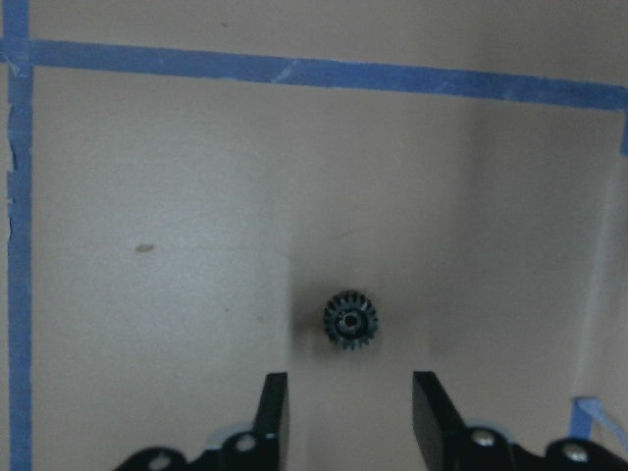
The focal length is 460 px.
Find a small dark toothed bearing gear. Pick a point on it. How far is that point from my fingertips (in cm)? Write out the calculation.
Where the fingertips would meet: at (349, 399), depth: about 16.0 cm
Small dark toothed bearing gear: at (349, 319), depth: about 18.4 cm
Ahead = object depth - fingertip depth = 18.4 - 16.0 = 2.4 cm
Right of the fingertips: about 0.2 cm
Down from the fingertips: about -2.4 cm
Distance = sqrt(ahead^2 + right^2 + down^2) = sqrt(2.4^2 + 0.2^2 + (-2.4)^2) = 3.4 cm
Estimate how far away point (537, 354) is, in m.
0.19
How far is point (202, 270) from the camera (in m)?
0.19
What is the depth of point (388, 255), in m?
0.19
